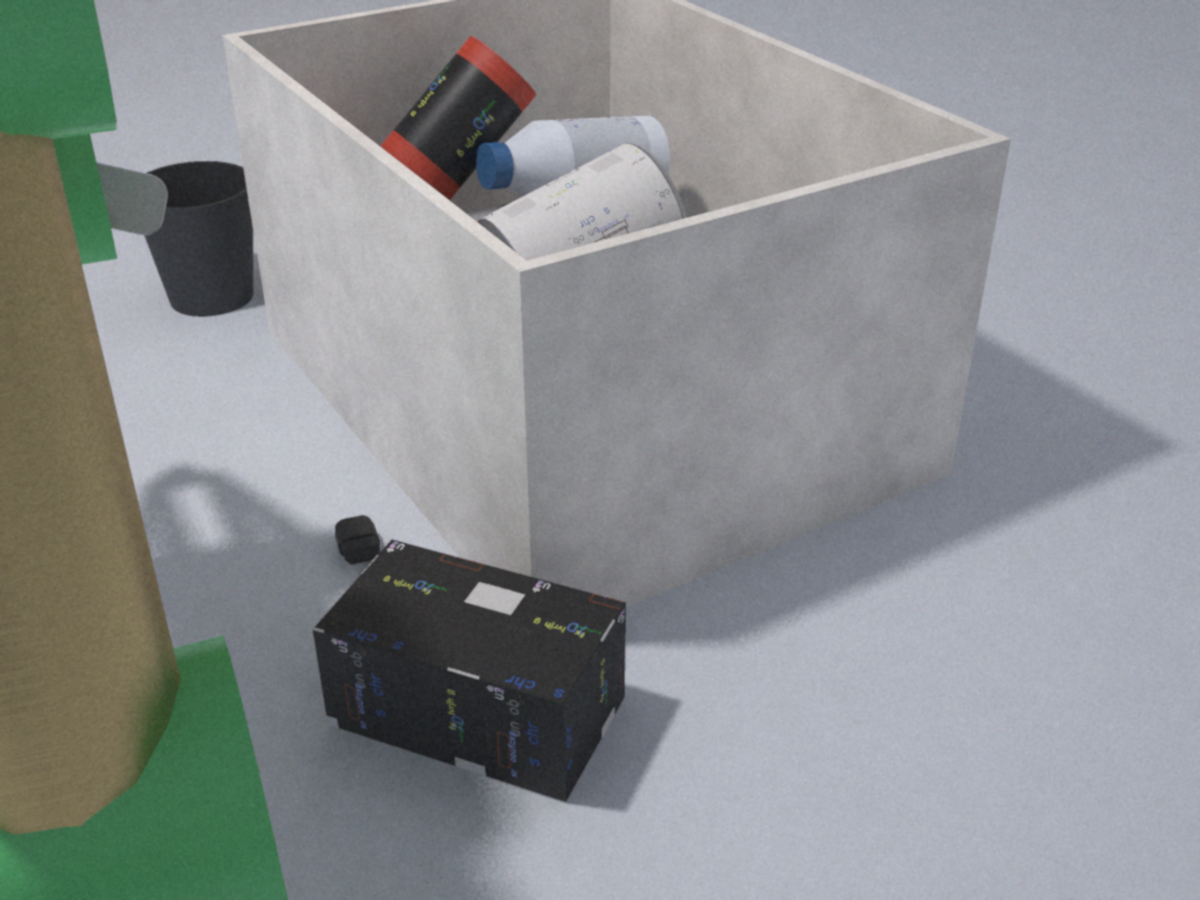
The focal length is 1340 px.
Depth estimate for the cup at (205, 238), please.
96.9 centimetres
Next, the distance between the plug at (357, 539) and the cup at (205, 238).
32.4 centimetres
Which object has the greater depth, the box at (474, 666) or the bottle at (459, 117)?
The bottle
Taking depth into account, what's the distance between the bottle at (459, 117) and pixel (216, 858)?
63.0 centimetres
Does pixel (670, 580) or pixel (290, 270) sit farther from the camera?
Pixel (290, 270)
